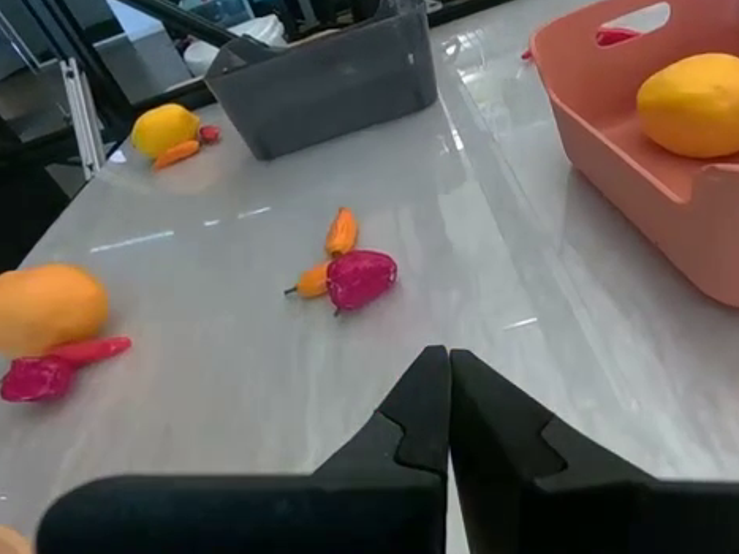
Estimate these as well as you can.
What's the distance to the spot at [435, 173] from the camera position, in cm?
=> 36.8 cm
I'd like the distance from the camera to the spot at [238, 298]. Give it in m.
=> 0.331 m
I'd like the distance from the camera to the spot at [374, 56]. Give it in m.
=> 0.419 m
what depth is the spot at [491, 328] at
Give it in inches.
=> 9.7 in
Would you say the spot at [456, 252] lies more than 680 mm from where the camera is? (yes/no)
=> No
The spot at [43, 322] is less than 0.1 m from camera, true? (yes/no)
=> No
